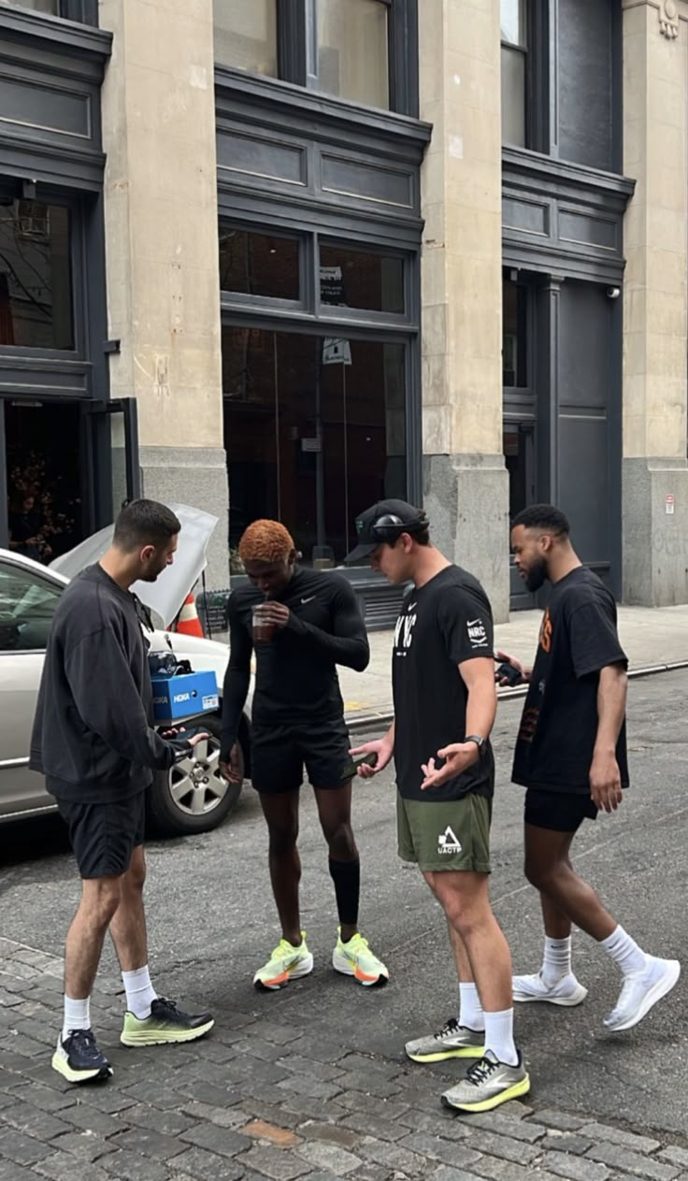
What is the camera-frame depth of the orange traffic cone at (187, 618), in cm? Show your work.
Edges: (190, 593), (202, 638)
Actual size parallel to the image plane ≈ 36.5 cm
Size in pixels = √((202 - 190)² + (638 - 593)²) = 47 px
Focal length ≈ 1280 px
Distance from the camera = focal length × actual size / size in pixels = 1280 × 36.5 / 47 = 994.0 cm
